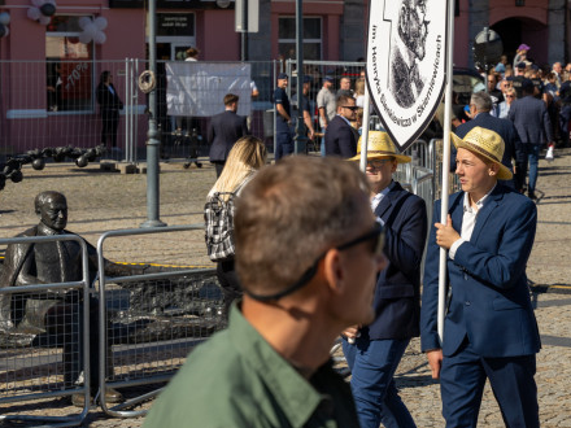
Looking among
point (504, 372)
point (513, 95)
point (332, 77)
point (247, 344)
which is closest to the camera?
point (247, 344)

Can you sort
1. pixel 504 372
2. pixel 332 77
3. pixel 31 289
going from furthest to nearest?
pixel 332 77 → pixel 31 289 → pixel 504 372

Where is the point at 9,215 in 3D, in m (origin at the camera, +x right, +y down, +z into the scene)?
(-3.62, 0.02, 20.61)

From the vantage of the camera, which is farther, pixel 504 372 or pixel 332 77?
pixel 332 77

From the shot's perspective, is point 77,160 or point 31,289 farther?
point 77,160

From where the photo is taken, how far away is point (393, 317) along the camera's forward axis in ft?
22.6

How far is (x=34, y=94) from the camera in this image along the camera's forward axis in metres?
27.4

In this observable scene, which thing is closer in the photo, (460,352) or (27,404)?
(460,352)

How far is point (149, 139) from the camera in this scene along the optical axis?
19443mm

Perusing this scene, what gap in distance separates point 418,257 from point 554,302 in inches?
254

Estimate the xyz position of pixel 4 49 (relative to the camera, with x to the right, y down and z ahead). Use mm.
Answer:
(-5507, -3236, 30674)

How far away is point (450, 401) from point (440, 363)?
0.30 metres

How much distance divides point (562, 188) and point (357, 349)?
18.1 m

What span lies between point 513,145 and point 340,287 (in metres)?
16.2

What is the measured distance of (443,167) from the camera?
6.79 m

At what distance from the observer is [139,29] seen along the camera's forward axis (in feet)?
106

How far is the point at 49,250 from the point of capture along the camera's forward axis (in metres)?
9.77

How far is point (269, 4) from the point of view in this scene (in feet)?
112

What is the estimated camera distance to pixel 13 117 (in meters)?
27.0

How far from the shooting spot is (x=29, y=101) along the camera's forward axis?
89.4 ft

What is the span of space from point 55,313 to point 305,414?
22.4 feet

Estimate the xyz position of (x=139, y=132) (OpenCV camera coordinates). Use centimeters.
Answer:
(-262, -147, 2792)

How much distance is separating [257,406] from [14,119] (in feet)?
82.0
